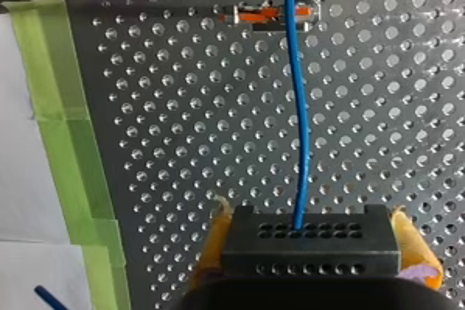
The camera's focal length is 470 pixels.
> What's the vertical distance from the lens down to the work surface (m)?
About 0.366 m
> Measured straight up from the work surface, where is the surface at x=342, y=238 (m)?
About 0.268 m
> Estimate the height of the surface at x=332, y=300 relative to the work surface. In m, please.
About 0.296 m
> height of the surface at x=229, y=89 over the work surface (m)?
About 0.000 m
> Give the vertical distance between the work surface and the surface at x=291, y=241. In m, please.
About 0.270 m
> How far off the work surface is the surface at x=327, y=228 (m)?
About 0.263 m
